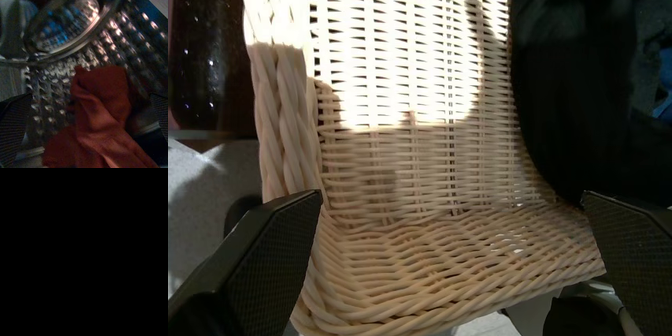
the spot at (x=9, y=104) camera range:
7.5 centimetres
estimated 3D distance, the spot at (x=4, y=131) to the spot at (x=16, y=144):
1.6 centimetres
the spot at (x=16, y=144) observed depth:
7.7 centimetres
range to the spot at (x=5, y=104):
7.5 centimetres
camera range to the spot at (x=4, y=131):
6.6 centimetres
3D dist the spot at (x=5, y=104) to the spot at (x=13, y=115):
0.7 centimetres
the spot at (x=9, y=102) camera distance:
7.6 centimetres
dist the spot at (x=6, y=156) to the spot at (x=9, y=102):
2.8 centimetres
